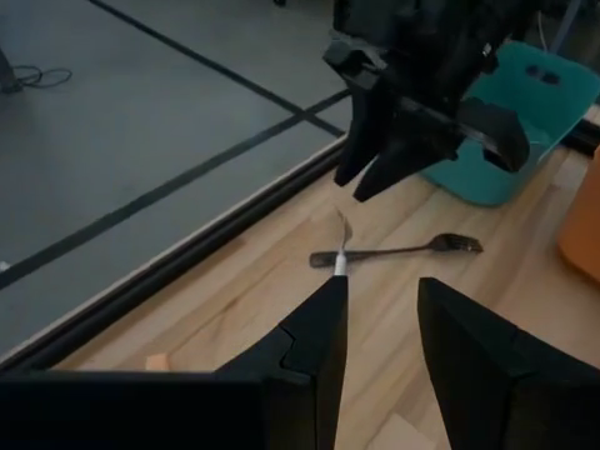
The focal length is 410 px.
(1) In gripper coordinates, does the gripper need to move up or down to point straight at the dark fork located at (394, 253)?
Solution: Down.
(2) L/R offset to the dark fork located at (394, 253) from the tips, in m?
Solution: 0.037 m to the right.
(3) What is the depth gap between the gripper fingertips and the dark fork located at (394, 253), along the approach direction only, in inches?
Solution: Approx. 13.2 in.
